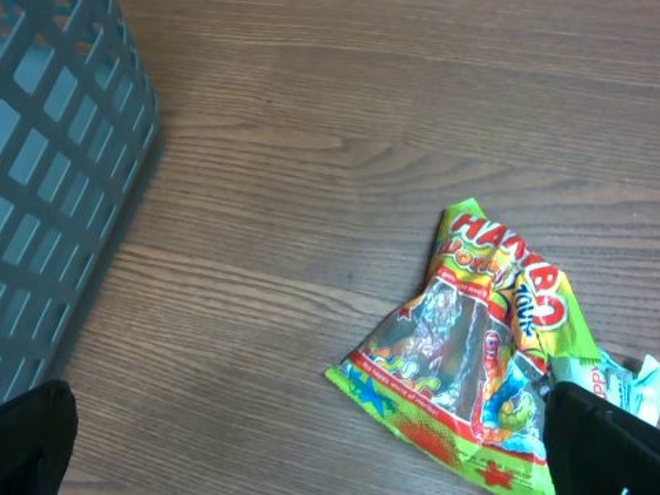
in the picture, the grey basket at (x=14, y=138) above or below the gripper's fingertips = above
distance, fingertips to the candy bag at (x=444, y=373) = 7.7 in
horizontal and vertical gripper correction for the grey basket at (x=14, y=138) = 5.2 in to the left and 1.1 in up
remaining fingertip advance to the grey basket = 5.3 in
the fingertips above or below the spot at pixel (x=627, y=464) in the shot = above
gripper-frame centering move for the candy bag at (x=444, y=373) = 3.3 in to the right and 4.4 in down
